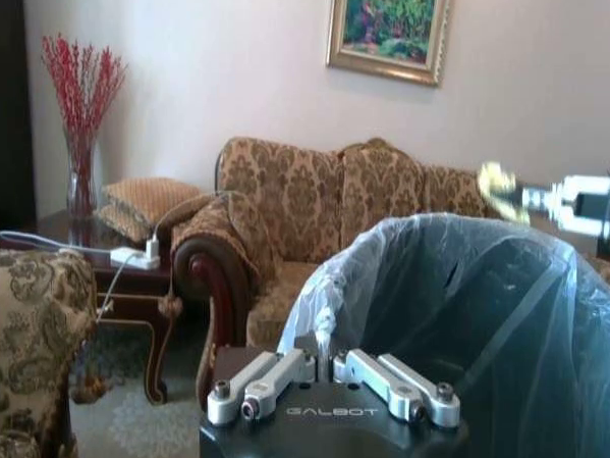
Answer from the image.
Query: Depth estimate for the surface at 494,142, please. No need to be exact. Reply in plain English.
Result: Depth: 8 ft.
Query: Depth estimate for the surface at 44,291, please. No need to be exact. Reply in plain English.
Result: Depth: 3 ft.
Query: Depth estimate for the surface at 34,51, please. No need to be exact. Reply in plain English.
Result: Depth: 6 ft.
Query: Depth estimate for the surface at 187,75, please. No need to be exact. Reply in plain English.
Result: Depth: 7 ft.
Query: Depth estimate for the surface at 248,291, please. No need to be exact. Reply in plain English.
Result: Depth: 5 ft.
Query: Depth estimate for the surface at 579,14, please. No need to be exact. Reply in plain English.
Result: Depth: 8 ft.
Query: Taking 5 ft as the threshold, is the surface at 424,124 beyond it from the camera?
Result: Yes.
